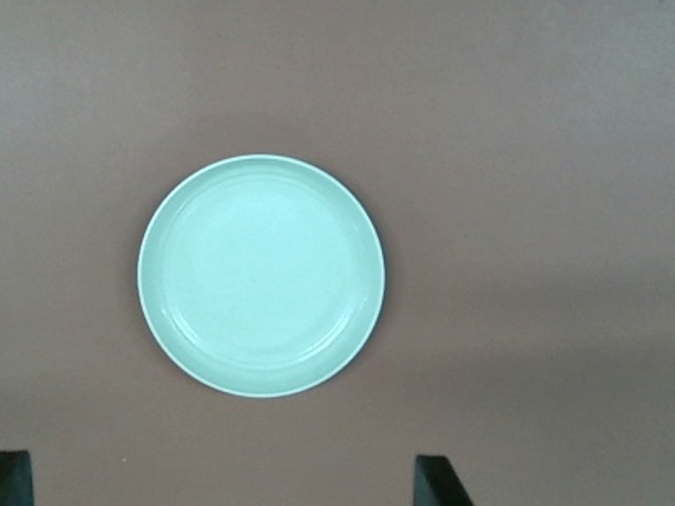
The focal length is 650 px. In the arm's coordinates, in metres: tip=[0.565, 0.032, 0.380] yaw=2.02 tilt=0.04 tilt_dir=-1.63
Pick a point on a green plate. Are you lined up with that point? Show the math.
Green plate: at (262, 277)
Where the gripper would land: (272, 262)
Error right in the image ≈ -0.009 m
Error up in the image ≈ -0.012 m
Image right, in the arm's axes = (cos(yaw), sin(yaw)) = (cos(2.02), sin(2.02)) = (-0.434, 0.901)
Image up, in the arm's axes = (-sin(yaw), cos(yaw)) = (-0.901, -0.434)
Move = error right × image right + error up × image up = -0.009 × (-0.434, 0.901) + (-0.012) × (-0.901, -0.434) = (0.015, -0.003) m
Goal = tip + move = (0.565, 0.032) + (0.015, -0.003) = (0.580, 0.029) m
Length of the move = √(0.015² + (-0.003)²) = 0.015 m
Lined up (within 0.02 m)? 0.015 < 0.02, so yes
